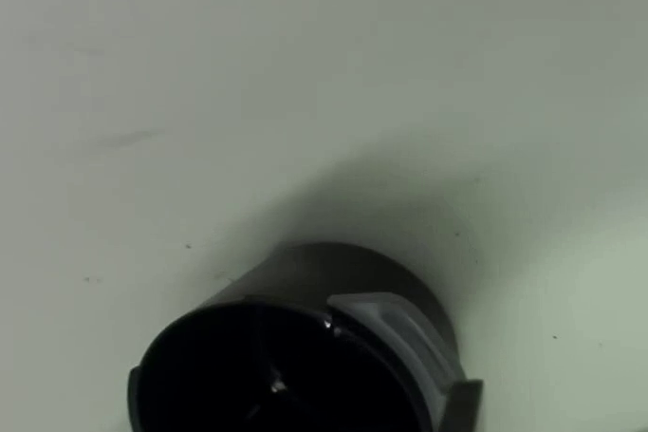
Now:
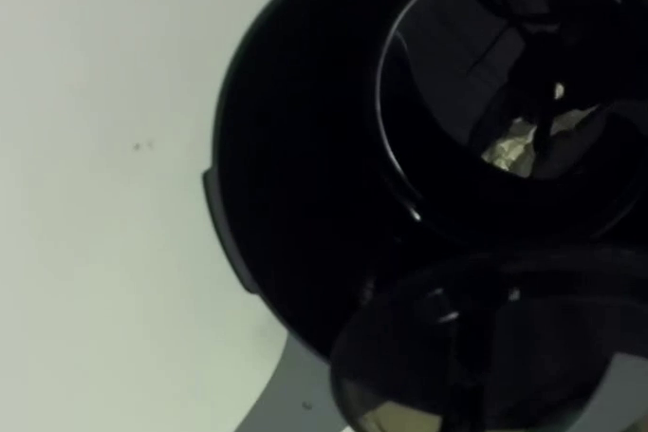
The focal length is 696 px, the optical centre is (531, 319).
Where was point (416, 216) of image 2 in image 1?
[273, 389]
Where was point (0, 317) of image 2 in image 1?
out of view
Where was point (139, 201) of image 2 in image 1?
[74, 314]
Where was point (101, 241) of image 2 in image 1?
[33, 330]
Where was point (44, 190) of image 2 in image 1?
[3, 286]
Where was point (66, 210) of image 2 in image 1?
[15, 303]
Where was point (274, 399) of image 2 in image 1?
out of view
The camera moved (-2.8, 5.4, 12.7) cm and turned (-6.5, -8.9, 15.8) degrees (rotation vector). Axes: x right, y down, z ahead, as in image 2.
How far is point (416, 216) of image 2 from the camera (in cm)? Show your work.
In image 1: (273, 389)
Lens distortion: small
With the camera's turn undone = (273, 389) rotated by (6.5, 8.9, -15.8) degrees = (407, 359)
Disparity in y = 359 - 216 = 143 px
Pixels from centre = 359 - 319 = 40 px
Depth = (focal length * move down - pixels from centre * move ahead) / disparity = (696 * 5.4 - 40 * 12.7) / 143 = (3758.4 - 508) / 143 = 3250.4 / 143 = 22.7 cm
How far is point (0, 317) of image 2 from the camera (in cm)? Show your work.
In image 1: out of view, so can't triangulate
Depth: about 28.7 cm
